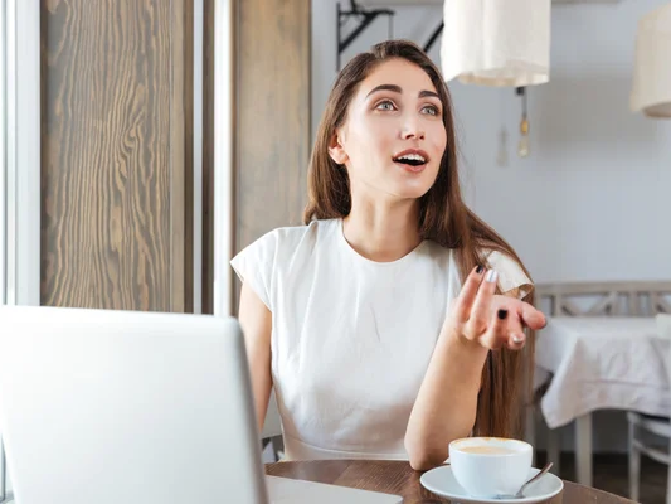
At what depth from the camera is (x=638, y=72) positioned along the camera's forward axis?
9.57 feet

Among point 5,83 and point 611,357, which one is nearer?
point 5,83

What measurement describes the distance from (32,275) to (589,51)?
121 inches

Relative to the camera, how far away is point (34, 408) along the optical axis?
2.07ft

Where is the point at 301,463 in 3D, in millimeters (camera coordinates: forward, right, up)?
(978, -41, -255)

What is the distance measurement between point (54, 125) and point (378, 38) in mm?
2620

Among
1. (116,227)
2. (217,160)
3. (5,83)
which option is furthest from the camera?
(217,160)

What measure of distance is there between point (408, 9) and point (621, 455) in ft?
7.45

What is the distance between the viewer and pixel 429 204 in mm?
1297

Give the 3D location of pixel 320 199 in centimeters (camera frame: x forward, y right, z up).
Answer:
(141, -3, 9)

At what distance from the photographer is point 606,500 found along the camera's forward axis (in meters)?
0.83

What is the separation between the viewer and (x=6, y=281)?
123 centimetres

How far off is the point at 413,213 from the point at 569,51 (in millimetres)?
2707

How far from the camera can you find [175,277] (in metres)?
1.61

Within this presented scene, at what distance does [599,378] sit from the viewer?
9.02 ft

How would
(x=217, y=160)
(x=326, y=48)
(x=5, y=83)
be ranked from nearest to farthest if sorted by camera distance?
(x=5, y=83) < (x=217, y=160) < (x=326, y=48)

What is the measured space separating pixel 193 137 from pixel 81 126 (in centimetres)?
40

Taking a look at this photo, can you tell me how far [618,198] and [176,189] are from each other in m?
2.67

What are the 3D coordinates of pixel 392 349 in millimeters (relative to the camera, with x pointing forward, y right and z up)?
(1220, 86, -147)

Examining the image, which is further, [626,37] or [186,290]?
[626,37]

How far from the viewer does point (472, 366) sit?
0.94 m

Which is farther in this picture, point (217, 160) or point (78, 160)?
point (217, 160)

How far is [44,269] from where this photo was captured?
51.7 inches
